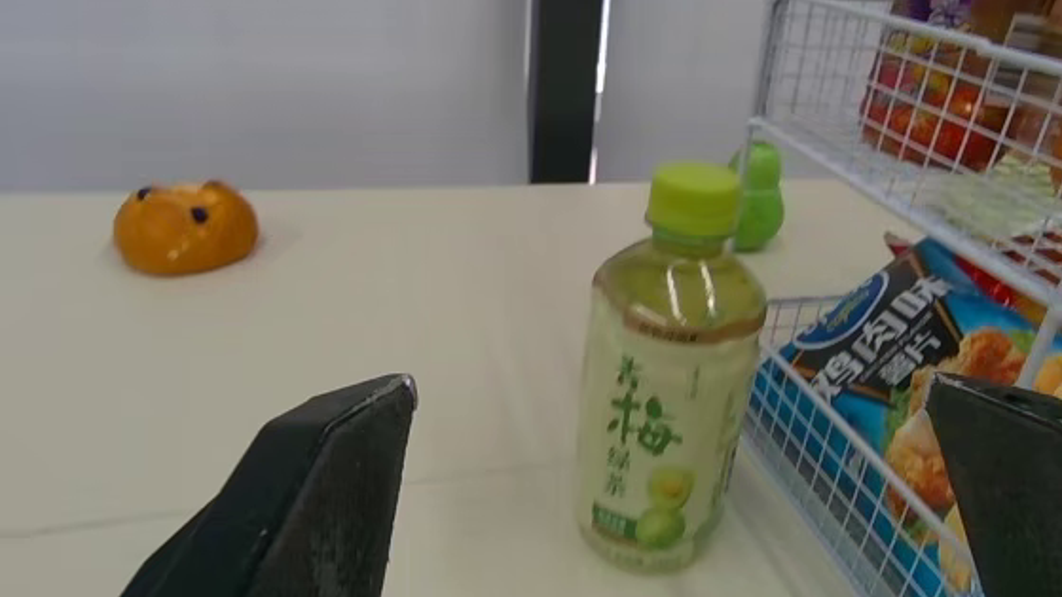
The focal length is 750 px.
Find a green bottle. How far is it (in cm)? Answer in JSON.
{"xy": [668, 372], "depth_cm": 25.0}
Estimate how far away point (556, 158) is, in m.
0.836
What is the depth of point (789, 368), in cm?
33.1
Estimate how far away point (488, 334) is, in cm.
44.7
